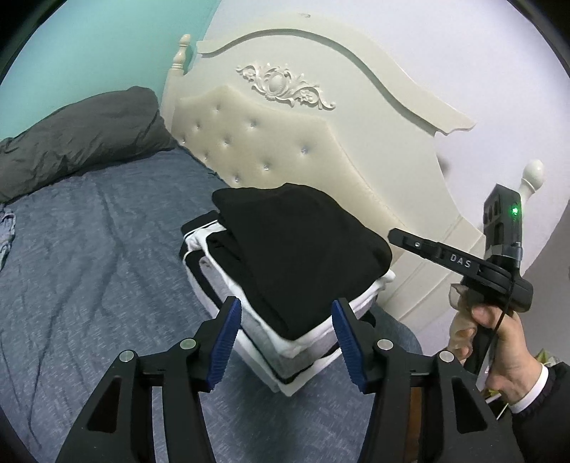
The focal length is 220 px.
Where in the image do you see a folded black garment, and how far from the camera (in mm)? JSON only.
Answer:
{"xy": [296, 242], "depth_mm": 277}

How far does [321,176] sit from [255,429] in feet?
1.843

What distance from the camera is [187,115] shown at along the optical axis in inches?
29.17

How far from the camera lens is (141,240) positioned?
0.471 m

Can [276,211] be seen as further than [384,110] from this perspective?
No

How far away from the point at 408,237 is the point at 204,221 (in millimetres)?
389

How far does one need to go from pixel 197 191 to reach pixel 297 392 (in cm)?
62.5

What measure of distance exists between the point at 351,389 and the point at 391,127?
56.0cm

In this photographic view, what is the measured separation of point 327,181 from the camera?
53.2cm

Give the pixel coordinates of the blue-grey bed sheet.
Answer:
(89, 267)

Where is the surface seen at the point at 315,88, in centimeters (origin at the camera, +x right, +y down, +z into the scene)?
(7.0, -39.3, 45.4)

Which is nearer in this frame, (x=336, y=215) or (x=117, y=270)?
(x=336, y=215)

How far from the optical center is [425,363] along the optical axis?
0.064 m

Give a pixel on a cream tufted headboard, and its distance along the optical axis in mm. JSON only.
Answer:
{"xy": [267, 142], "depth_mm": 587}

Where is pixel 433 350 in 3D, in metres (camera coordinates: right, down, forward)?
(0.523, 0.379, 0.603)

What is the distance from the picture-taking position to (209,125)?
27.12 inches

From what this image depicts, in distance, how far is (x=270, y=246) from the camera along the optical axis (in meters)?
0.264

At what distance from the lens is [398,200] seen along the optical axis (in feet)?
1.522

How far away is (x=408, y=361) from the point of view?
0.065m

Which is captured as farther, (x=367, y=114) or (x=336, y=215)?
(x=367, y=114)
